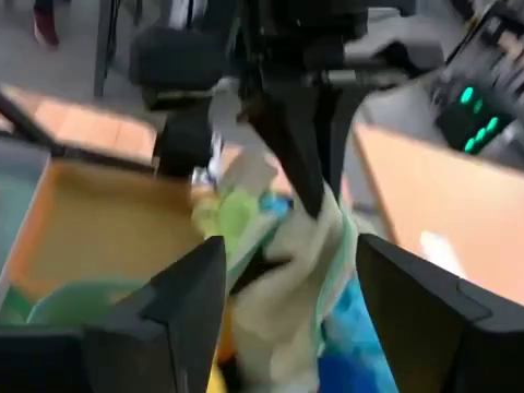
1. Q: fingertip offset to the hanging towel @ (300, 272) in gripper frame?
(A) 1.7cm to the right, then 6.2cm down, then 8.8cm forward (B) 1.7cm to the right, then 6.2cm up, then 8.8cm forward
A
